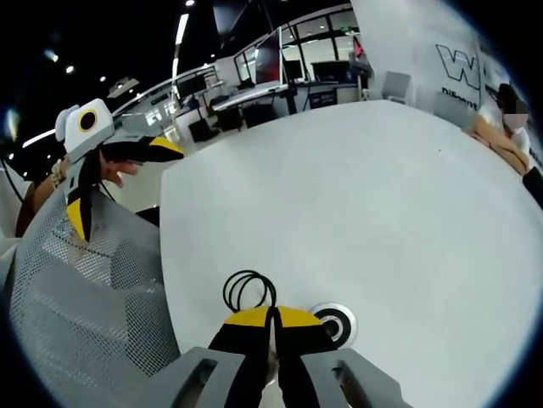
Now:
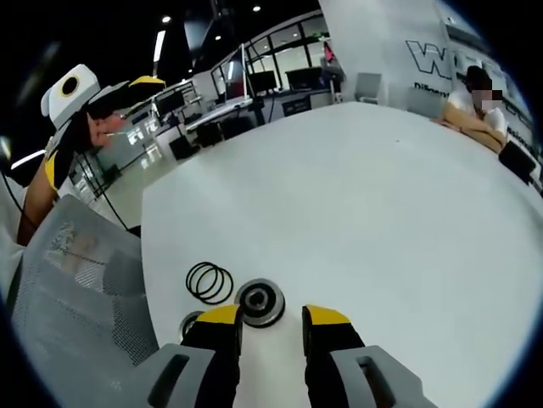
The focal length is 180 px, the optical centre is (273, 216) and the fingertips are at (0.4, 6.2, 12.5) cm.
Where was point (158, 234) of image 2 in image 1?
[177, 222]
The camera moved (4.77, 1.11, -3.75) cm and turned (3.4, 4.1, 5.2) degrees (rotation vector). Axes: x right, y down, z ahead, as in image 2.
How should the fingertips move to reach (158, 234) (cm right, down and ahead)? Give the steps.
Match in image 1: (177, 222)
Lens distortion: too large to triangulate
Depth by eye ~ 26.7 cm
Right of the camera ~ -20.1 cm
Down from the camera ~ 3.1 cm
Offset = (right, down, depth) - fingertips = (-20.1, 3.1, 26.7) - (0.4, 6.2, 12.5) = (-20.5, -3.1, 14.2) cm
Between the fingers? no
